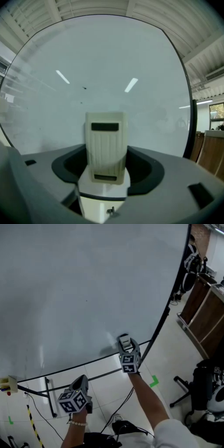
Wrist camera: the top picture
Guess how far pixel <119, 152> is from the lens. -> 77 millimetres.
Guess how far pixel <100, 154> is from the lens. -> 76 millimetres.
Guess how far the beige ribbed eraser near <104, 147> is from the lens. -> 77 millimetres.
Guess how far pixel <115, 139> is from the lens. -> 78 millimetres.
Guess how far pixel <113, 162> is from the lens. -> 75 millimetres.
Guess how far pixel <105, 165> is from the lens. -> 74 millimetres.
